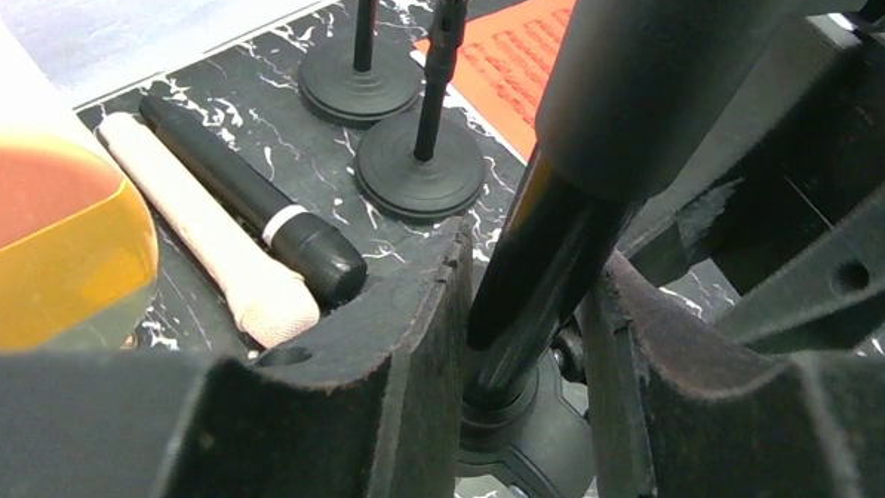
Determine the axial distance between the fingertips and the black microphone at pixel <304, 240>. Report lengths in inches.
6.4 in
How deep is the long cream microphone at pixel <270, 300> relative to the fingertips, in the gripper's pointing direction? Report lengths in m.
0.111 m
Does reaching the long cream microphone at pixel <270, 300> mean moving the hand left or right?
Left
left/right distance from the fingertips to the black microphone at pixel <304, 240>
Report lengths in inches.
Left: 6.3 in
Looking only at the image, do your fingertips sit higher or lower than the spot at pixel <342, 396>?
Higher
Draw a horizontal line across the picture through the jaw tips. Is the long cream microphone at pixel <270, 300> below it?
Yes
